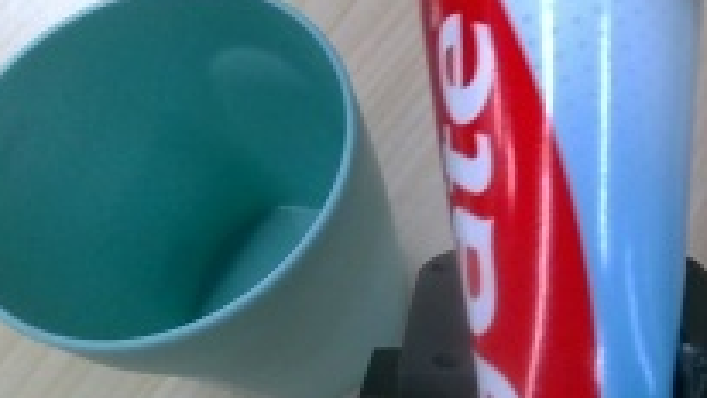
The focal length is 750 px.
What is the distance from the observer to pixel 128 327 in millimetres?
215

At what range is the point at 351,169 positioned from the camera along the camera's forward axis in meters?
0.153

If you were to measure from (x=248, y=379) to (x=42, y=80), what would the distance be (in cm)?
8.4

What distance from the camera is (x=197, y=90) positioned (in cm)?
21.0

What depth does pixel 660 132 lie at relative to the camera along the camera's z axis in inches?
2.67

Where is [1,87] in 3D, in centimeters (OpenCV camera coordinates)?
(-7.6, -2.4, 18.3)

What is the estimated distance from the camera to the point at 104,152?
208mm

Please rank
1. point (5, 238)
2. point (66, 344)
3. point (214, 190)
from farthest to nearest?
point (214, 190) → point (5, 238) → point (66, 344)

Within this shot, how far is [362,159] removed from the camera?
162 millimetres

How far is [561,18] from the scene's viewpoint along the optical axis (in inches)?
2.68

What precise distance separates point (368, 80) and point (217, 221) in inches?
3.14

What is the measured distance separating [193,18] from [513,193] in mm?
136

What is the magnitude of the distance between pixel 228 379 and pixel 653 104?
135 millimetres

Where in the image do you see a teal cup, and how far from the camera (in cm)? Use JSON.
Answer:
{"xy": [149, 173], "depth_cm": 22.2}

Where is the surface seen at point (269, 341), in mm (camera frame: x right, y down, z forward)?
(-17, 31, 162)

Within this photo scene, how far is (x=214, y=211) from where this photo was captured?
0.249 meters

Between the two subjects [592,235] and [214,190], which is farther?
[214,190]

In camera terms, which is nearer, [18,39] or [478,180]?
[478,180]
